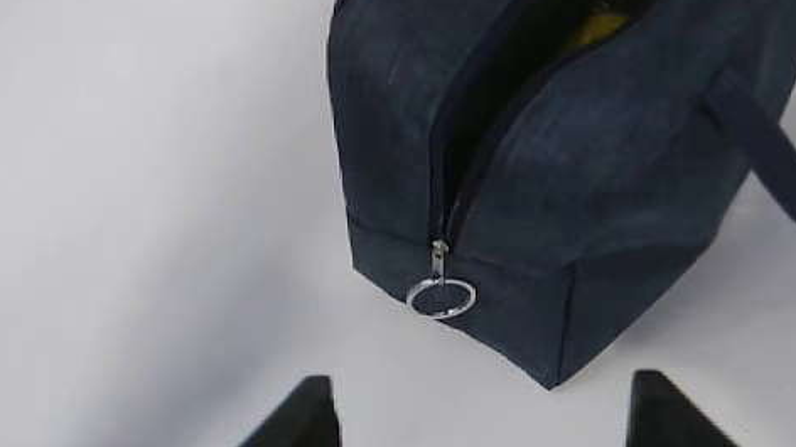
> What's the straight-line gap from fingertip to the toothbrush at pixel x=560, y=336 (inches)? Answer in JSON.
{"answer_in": null}
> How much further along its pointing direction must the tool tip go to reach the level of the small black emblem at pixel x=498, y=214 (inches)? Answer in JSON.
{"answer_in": null}
